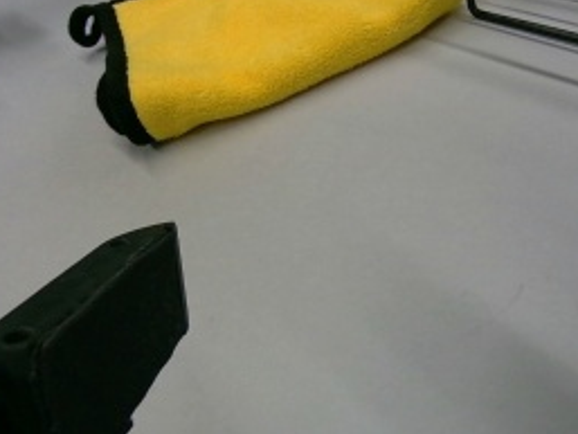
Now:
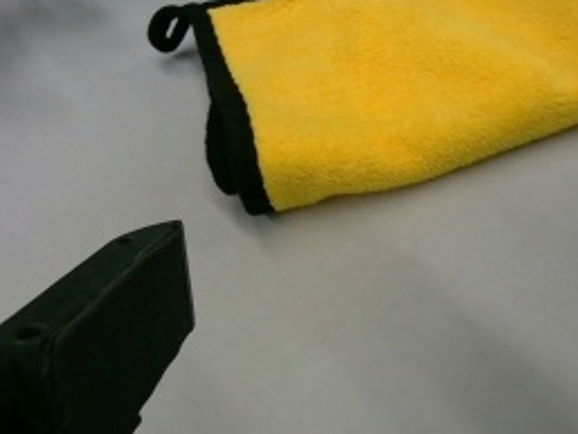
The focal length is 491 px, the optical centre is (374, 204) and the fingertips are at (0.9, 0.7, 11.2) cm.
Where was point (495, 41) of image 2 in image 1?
out of view
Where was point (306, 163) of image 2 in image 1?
[168, 94]
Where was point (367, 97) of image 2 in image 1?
[226, 48]
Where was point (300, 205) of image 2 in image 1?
[175, 134]
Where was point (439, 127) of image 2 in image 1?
[274, 59]
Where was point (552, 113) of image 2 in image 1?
[362, 38]
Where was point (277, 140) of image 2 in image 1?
[145, 80]
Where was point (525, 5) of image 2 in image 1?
out of view
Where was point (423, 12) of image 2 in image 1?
out of view
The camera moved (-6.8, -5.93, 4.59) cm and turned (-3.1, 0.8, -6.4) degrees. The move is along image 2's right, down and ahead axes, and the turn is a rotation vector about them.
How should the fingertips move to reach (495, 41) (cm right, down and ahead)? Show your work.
Same point in image 1: out of view, so can't triangulate
Depth ≈ 20.6 cm
Right of the camera = (x − centre x) × depth ÷ focal length = (495 − 374) × 20.6 ÷ 491 = 5.1 cm
Down from the camera = (y − centre y) × depth ÷ focal length = (41 − 204) × 20.6 ÷ 491 = -6.8 cm
Offset = (right, down, depth) − fingertips = (5.1, -6.8, 20.6) − (0.9, 0.7, 11.2) = (4.2, -7.5, 9.4) cm
Would the fingertips close on that exact spot? no
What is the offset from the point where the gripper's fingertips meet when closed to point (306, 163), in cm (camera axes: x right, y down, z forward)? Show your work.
Same point in image 1: (168, 94)
Lens distortion: small
With the camera's turn undone = (168, 94) rotated by (3.1, -0.8, 6.4) degrees = (172, 42)
Shift in x = 172 − 306 = -134 px
Pixels from centre = 172 − 374 = -202 px
Depth = (focal length × move right − pixels from centre × move ahead) ÷ shift = (491 × (-6.8) − (-202) × 4.59) ÷ (-134) = (-3338.8 − (-927.18)) ÷ (-134) = -2411.62 ÷ (-134) = 18.0 cm
Right of the camera = (x − centre x) × depth ÷ focal length = (306 − 374) × 18.0 ÷ 491 = -2.5 cm
Down from the camera = (y − centre y) × depth ÷ focal length = (163 − 204) × 18.0 ÷ 491 = -1.5 cm
Offset = (right, down, depth) − fingertips = (-2.5, -1.5, 18.0) − (0.9, 0.7, 11.2) = (-3.4, -2.2, 6.8) cm
Would the fingertips close on that exact spot? no
